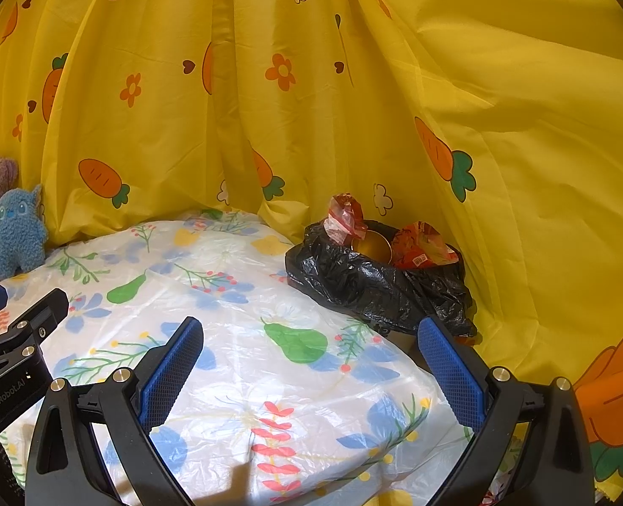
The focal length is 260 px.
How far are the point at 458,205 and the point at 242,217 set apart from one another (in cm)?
50.1

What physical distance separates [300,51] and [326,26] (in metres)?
0.098

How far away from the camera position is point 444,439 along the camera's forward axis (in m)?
0.197

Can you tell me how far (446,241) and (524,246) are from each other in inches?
9.11

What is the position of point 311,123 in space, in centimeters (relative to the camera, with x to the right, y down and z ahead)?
(-0.1, -28.7, 53.3)

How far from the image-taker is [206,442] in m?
0.166

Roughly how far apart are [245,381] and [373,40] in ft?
1.879

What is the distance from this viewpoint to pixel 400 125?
41.5cm

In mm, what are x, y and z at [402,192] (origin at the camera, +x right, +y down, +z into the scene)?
(174, -116, 472)

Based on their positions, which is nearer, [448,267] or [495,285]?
[495,285]

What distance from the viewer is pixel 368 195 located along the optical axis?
549mm

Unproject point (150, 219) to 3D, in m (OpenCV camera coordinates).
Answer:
(-0.401, -0.083, 0.560)

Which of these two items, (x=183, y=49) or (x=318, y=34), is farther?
(x=318, y=34)

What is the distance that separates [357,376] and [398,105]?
17.05 inches

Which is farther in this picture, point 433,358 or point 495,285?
point 495,285

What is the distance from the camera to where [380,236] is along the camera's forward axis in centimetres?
43.5

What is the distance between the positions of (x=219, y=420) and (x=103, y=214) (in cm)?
58.5

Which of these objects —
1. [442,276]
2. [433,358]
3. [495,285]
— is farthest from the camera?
[442,276]

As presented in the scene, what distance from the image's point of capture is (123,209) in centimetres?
52.4

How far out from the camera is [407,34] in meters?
0.222

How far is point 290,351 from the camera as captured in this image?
0.283m

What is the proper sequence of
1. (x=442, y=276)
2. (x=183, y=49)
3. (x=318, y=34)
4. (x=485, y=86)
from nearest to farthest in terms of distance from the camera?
(x=485, y=86), (x=442, y=276), (x=183, y=49), (x=318, y=34)

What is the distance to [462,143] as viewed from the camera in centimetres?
23.4
